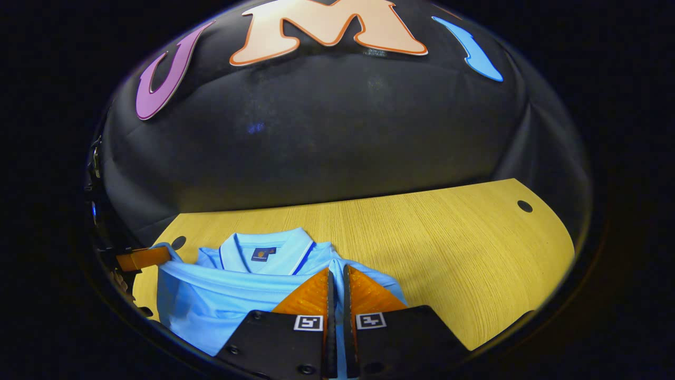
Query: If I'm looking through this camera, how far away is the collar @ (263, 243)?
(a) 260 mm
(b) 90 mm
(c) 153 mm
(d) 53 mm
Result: a
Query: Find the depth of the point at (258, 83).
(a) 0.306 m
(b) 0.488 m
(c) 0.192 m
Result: c
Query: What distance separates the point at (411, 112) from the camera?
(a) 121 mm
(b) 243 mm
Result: b
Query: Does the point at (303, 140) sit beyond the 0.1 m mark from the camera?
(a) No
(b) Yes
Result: b
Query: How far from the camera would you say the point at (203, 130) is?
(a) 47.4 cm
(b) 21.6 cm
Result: b
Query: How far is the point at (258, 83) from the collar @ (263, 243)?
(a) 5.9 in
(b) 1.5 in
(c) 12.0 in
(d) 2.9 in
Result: c
